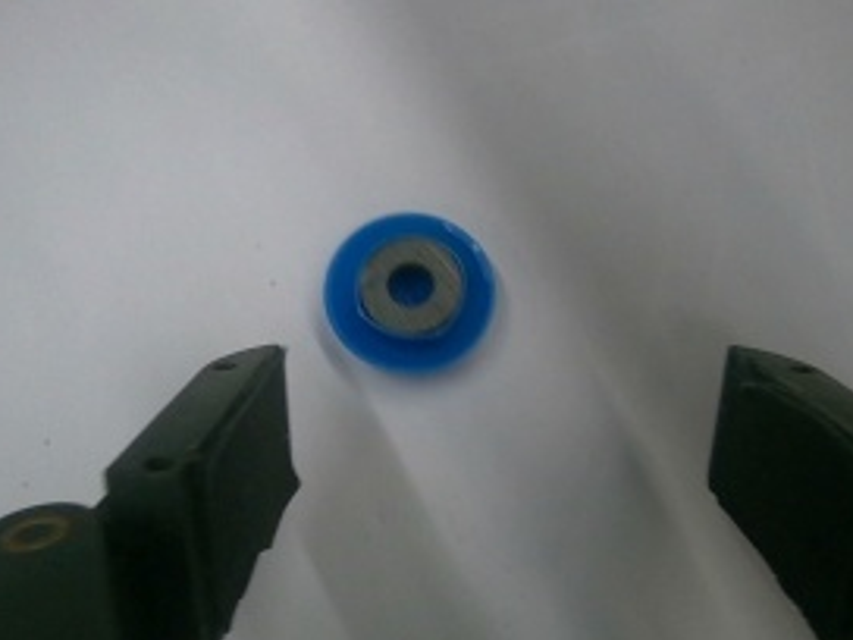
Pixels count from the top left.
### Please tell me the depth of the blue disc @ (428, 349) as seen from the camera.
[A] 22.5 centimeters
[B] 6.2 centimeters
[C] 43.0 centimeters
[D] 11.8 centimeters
D

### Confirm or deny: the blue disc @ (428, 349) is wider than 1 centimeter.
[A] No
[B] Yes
B

